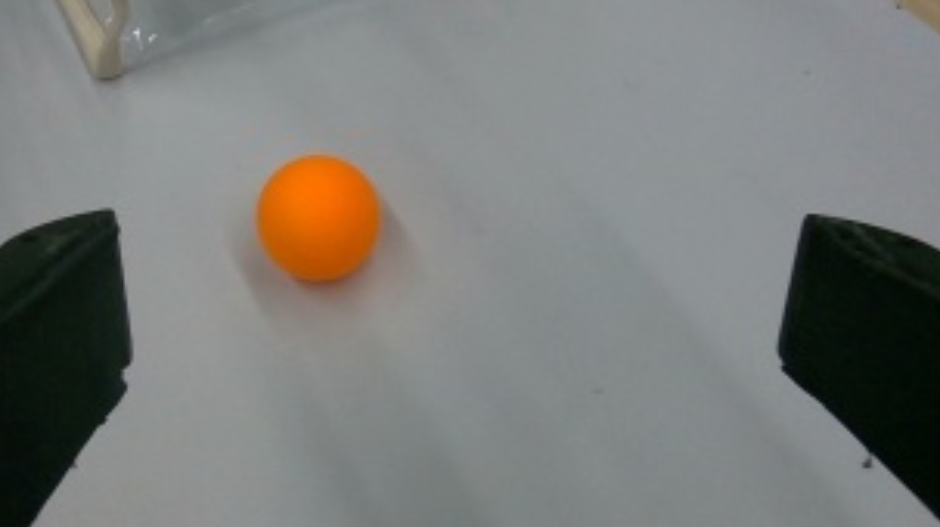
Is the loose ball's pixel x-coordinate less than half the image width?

Yes

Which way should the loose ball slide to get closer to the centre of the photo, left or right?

Right

